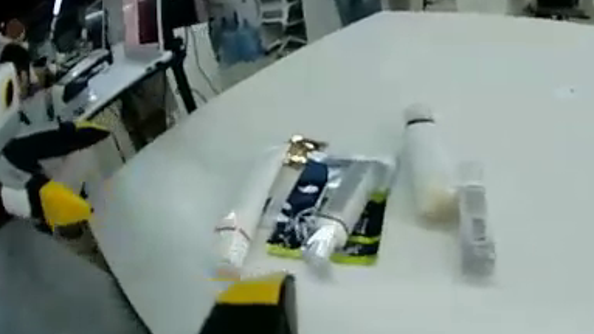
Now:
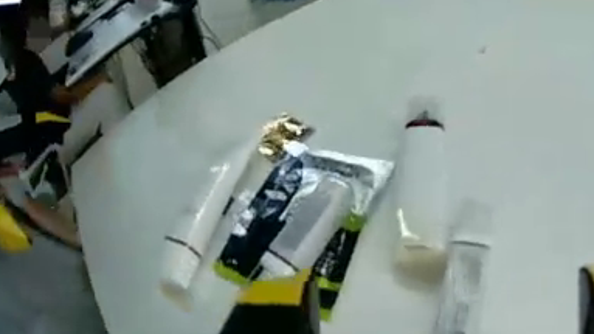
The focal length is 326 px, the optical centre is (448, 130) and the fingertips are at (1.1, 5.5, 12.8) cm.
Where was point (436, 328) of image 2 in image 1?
[461, 248]
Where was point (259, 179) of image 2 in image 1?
[290, 181]
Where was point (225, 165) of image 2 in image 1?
[259, 173]
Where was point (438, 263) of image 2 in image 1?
[452, 204]
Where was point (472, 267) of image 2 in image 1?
[478, 199]
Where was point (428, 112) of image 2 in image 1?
[422, 114]
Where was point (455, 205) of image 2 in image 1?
[456, 167]
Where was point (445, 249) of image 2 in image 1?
[456, 192]
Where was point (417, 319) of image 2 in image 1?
[445, 246]
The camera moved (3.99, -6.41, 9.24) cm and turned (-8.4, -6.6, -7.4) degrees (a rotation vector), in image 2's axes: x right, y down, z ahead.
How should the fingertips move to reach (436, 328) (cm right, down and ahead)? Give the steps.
Match in image 1: (461, 248)
Lens distortion: too large to triangulate
Depth by eye ≈ 18.5 cm
Right of the camera ≈ -0.8 cm
Down from the camera ≈ 13.0 cm
From the fingertips = (right, down, depth) - fingertips = (-0.8, 13.0, 18.5) - (1.1, 5.5, 12.8) = (-1.9, 7.5, 5.7) cm
Between the fingers? no
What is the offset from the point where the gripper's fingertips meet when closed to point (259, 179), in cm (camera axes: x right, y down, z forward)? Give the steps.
Match in image 1: (290, 181)
Lens distortion: too large to triangulate
Depth by eye ≈ 28.0 cm
Right of the camera ≈ -18.6 cm
Down from the camera ≈ 4.8 cm
From the fingertips = (right, down, depth) - fingertips = (-18.6, 4.8, 28.0) - (1.1, 5.5, 12.8) = (-19.7, -0.7, 15.2) cm
Between the fingers? no
